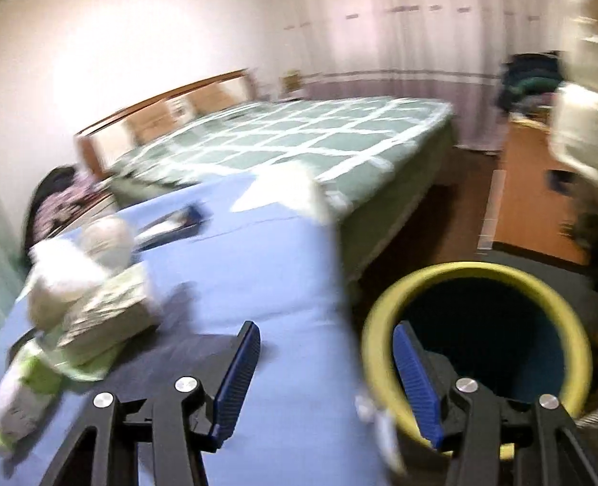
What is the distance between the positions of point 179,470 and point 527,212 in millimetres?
809

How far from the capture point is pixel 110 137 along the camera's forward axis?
196.5 centimetres

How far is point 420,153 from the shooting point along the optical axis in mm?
1284

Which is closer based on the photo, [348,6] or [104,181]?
[104,181]

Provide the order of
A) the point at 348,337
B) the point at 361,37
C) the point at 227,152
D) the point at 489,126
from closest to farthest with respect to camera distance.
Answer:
1. the point at 348,337
2. the point at 227,152
3. the point at 489,126
4. the point at 361,37

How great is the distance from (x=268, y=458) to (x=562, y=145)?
1.538ft

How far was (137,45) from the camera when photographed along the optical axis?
1.907 m

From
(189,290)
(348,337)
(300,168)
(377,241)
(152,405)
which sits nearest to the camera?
(152,405)

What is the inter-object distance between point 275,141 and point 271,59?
2372 millimetres

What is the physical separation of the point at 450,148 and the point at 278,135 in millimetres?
1214

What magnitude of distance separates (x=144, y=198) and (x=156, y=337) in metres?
1.441

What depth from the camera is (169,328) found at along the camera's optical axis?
0.261 meters

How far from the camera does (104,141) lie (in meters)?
1.939

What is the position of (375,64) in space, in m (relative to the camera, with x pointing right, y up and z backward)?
(0.751, 1.882, -2.581)

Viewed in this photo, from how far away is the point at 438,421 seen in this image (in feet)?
0.193

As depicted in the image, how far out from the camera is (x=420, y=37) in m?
2.135

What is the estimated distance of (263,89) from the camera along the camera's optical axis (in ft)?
10.344

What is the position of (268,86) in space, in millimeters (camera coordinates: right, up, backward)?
(-398, 1903, -3195)

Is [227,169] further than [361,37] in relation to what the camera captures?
No

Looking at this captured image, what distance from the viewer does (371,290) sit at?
4.445ft

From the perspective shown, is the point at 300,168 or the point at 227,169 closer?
the point at 300,168

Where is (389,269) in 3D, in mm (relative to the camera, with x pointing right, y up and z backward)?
(466, -133, -1459)

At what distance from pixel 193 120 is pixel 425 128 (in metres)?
2.043
